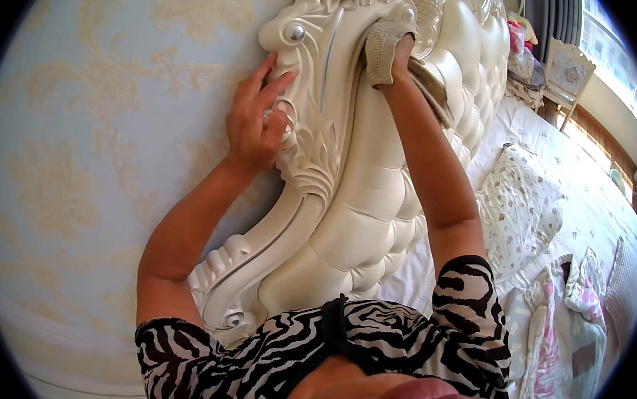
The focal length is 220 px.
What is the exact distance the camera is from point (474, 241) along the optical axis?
0.772 ft

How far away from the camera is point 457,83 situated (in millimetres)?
448

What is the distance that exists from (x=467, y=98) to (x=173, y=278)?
81.2 centimetres

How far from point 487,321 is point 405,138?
0.252m

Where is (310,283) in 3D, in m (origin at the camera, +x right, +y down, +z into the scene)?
(-0.016, 0.176, 0.447)

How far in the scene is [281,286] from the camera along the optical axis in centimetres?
43.6

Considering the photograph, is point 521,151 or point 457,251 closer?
point 457,251

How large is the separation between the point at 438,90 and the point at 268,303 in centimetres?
54.3

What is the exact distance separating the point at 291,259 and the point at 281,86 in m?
0.315

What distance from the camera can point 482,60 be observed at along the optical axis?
480 mm

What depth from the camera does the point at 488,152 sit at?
95.3cm

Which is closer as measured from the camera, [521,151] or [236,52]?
[236,52]

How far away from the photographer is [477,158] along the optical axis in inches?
37.79

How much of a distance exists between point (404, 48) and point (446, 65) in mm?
296

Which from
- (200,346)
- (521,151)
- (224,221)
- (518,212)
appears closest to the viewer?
(200,346)

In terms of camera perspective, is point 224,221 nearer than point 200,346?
No

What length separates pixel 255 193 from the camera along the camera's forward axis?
1.365ft

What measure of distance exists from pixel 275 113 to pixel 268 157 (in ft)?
0.173

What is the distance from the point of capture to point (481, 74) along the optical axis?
513mm

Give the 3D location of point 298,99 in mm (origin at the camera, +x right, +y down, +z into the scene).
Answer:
(-26, -134, 278)

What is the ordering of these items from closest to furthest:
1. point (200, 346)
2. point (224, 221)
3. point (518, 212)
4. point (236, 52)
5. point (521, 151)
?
point (200, 346)
point (236, 52)
point (224, 221)
point (518, 212)
point (521, 151)

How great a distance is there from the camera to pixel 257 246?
0.370 m

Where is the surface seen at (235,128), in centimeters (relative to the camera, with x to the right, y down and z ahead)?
(-10.1, -8.6, 24.9)
